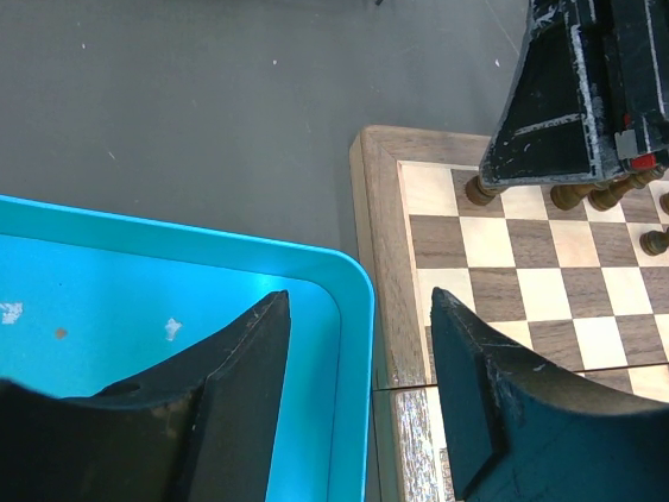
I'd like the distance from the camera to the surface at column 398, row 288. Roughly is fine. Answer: 232 mm
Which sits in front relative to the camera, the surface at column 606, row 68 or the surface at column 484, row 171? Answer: the surface at column 606, row 68
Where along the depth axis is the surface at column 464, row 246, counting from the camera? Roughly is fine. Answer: 250 mm
